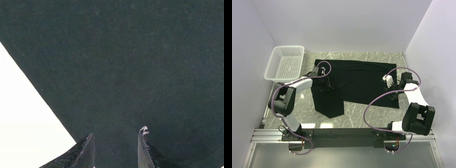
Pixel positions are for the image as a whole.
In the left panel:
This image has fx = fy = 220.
Check whether the cloth located at 163,53 sits less than 18 centimeters away from the jaw tips.
(1) No
(2) Yes
(2)
